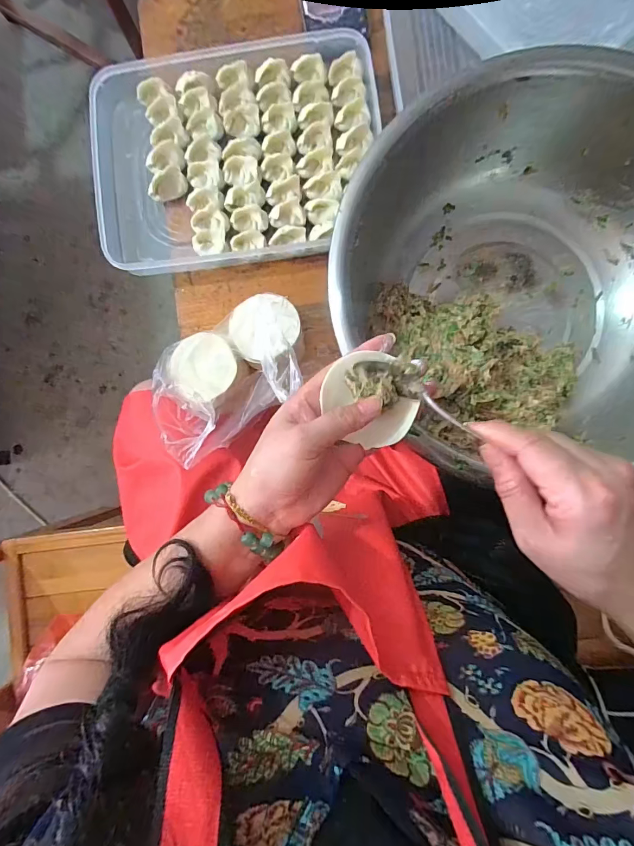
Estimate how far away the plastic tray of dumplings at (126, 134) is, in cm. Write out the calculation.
Opposite edges: (89, 130), (381, 130)
Physical span ≈ 36.2 cm
Apparent span = 381 − 89 = 292 px
Focal length ≈ 410 px
Distance from the camera = focal length × physical span / apparent span = 410 × 36.2 / 292 = 50.8 cm
